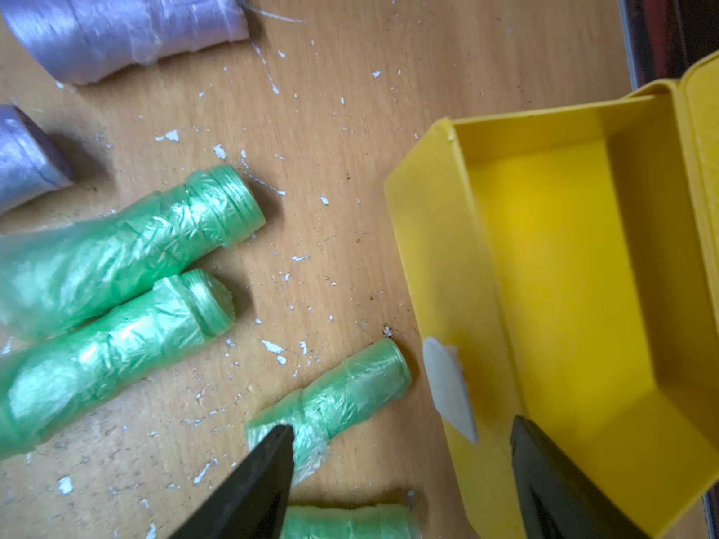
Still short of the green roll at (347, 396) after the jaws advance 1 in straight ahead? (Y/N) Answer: Y
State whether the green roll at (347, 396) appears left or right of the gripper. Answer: From what I can see, left.
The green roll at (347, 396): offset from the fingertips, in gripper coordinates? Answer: Go 1.2 in to the left, 2.4 in down and 2.8 in forward.
